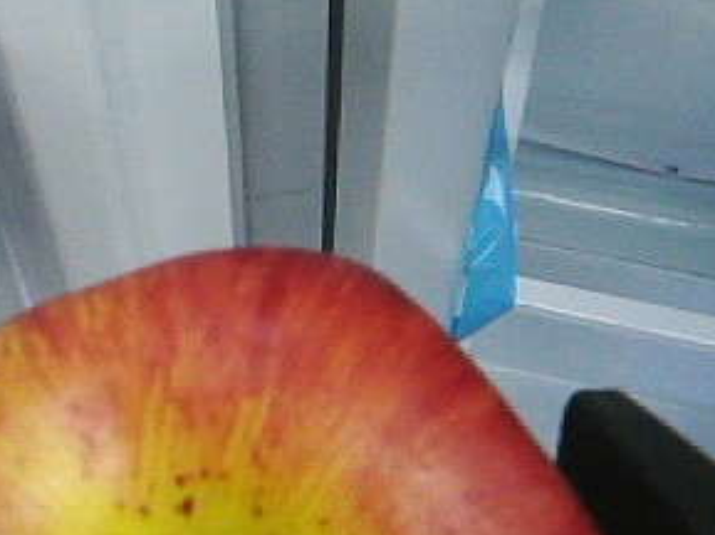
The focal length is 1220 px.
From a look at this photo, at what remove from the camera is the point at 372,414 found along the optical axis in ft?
0.310

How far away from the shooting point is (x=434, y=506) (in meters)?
0.092

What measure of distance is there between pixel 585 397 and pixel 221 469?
0.140ft

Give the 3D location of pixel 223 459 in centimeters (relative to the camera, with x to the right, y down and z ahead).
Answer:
(-1.0, 1.4, 9.1)

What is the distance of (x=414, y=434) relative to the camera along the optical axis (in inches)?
3.72

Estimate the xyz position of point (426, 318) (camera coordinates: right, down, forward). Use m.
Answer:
(0.006, 0.004, 0.104)

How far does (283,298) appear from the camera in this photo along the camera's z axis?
3.92 inches

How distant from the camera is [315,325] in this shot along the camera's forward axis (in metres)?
0.098

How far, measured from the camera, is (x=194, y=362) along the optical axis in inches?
3.75

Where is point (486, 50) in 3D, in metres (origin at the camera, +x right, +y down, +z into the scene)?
(0.037, -0.062, 0.351)

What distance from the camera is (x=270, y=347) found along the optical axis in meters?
0.096

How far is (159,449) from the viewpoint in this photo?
9.2 cm

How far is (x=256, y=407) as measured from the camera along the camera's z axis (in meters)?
0.093

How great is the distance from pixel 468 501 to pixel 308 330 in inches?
0.69
